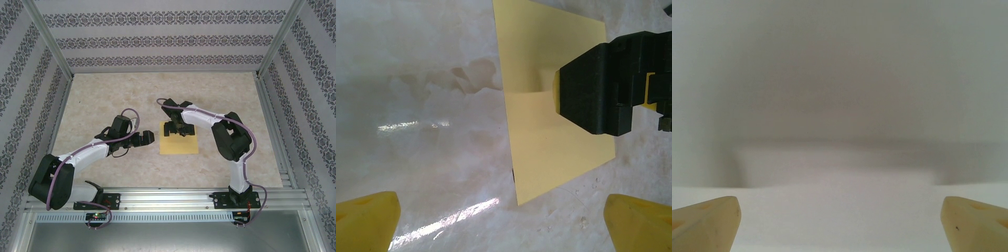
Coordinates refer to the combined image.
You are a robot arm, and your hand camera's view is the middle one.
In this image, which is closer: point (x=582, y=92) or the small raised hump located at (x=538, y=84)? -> Point (x=582, y=92) is in front.
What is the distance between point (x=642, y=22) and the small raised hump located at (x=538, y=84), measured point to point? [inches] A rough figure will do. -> About 12 inches.
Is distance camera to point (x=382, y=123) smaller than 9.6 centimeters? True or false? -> false
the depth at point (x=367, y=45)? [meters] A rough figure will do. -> About 0.12 meters.
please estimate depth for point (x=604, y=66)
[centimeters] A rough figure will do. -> The depth is 13 centimeters.
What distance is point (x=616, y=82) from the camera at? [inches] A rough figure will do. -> About 5 inches from the camera.
